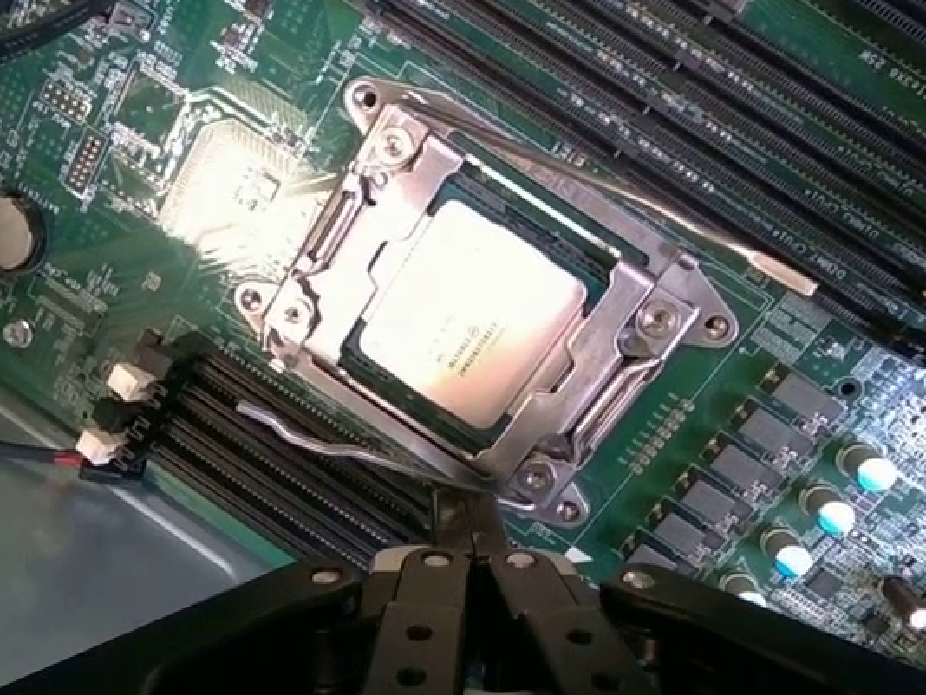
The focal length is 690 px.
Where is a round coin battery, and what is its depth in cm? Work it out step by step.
Location: (0, 227)
Opposite edges: (2, 189), (2, 274)
Size in pixels = 274 − 189 = 85 px
Real size ≈ 2.2 cm
Depth = focal length × real size / size in pixels = 690 × 2.2 / 85 = 17.9 cm
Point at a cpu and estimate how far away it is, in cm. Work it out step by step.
Location: (472, 316)
Opposite edges: (414, 389), (522, 240)
Size in pixels = √((522 − 414)² + (389 − 240)²) = 184 px
Real size ≈ 4.2 cm
Depth = focal length × real size / size in pixels = 690 × 4.2 / 184 = 15.8 cm
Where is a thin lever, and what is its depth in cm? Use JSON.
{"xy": [689, 222], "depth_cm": 14.6}
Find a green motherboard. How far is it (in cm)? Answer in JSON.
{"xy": [118, 283], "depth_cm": 17.7}
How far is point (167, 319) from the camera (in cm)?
17.7
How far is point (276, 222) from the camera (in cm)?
16.5
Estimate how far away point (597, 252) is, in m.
0.150
